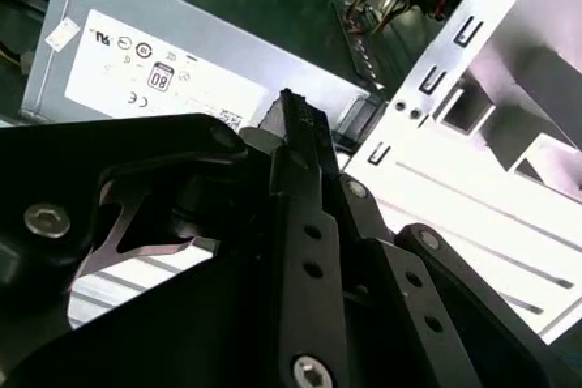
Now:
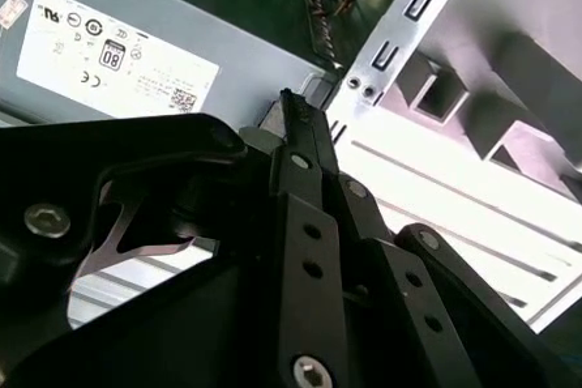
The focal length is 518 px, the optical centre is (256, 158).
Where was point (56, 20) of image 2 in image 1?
[107, 43]
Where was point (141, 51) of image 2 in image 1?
[189, 73]
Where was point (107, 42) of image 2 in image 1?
[156, 64]
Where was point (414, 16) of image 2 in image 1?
[462, 42]
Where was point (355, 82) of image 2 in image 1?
[401, 105]
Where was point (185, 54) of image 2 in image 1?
[233, 76]
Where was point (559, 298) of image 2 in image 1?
[576, 305]
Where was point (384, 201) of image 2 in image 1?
[405, 211]
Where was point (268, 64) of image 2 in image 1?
[312, 85]
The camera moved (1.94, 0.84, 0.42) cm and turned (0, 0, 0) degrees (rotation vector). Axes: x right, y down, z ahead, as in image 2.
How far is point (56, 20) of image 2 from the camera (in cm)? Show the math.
In image 1: (107, 43)
Lens distortion: small
Without the rotation = (107, 43) rotated by (0, 0, 0) degrees = (107, 43)
Shift in x = 107 - 56 = 51 px
Pixels from centre = 107 - 256 = -149 px
Depth = (focal length × move right - pixels from centre × move ahead) / shift = (518 × 1.94 - (-149) × 0.42) / 51 = (1004.92 - (-62.58)) / 51 = 1067.5 / 51 = 20.9 cm
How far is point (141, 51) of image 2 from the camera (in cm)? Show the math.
In image 1: (189, 73)
Lens distortion: small
Without the rotation = (189, 73) rotated by (0, 0, 0) degrees = (189, 73)
Shift in x = 189 - 141 = 48 px
Pixels from centre = 189 - 256 = -67 px
Depth = (focal length × move right - pixels from centre × move ahead) / shift = (518 × 1.94 - (-67) × 0.42) / 48 = (1004.92 - (-28.14)) / 48 = 1033.06 / 48 = 21.5 cm
